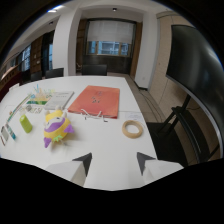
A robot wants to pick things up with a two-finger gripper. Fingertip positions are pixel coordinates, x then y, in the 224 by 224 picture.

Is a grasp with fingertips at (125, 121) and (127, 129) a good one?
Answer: No

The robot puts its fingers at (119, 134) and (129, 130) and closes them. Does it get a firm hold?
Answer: Yes

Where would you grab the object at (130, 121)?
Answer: [[120, 125], [127, 128]]

